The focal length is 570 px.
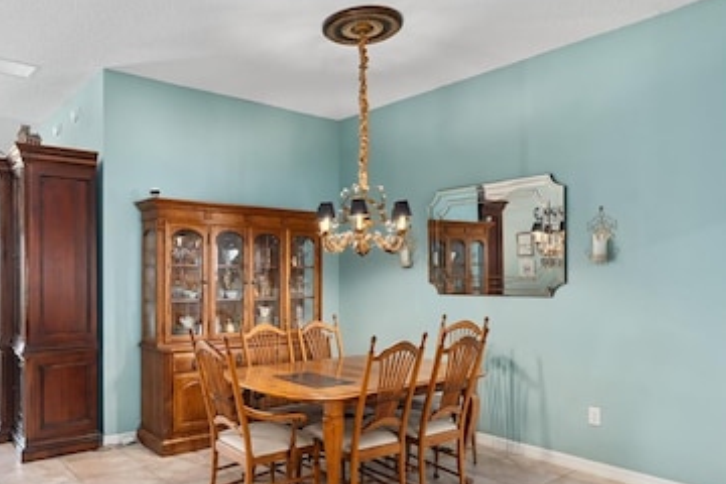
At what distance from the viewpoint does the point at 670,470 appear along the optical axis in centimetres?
379

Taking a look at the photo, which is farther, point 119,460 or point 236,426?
point 119,460

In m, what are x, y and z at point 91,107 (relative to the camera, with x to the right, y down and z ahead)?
(-2.23, -1.10, 4.45)

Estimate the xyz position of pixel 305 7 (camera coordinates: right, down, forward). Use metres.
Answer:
(-0.37, -1.41, 3.53)

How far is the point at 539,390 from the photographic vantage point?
438 centimetres

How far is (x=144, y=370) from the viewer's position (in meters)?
4.32

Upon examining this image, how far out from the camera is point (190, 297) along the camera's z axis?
4455mm

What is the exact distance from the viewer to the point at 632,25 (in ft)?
13.5

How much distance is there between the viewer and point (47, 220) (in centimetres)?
401

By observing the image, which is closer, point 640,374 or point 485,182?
point 640,374

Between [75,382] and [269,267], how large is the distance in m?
1.86

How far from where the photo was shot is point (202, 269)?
450cm

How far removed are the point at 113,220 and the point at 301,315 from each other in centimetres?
192

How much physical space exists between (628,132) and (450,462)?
2.54 metres

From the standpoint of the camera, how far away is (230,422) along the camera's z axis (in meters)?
3.10

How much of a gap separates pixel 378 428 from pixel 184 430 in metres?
1.71

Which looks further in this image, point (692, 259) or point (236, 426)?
point (692, 259)

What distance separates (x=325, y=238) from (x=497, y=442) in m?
2.17

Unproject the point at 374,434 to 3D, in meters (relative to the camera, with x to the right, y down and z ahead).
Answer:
(0.05, 1.10, 3.23)

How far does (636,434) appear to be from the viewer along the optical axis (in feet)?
12.9

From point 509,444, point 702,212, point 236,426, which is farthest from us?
point 509,444

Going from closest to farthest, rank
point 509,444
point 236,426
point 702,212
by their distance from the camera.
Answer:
point 236,426
point 702,212
point 509,444

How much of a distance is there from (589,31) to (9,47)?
397 cm
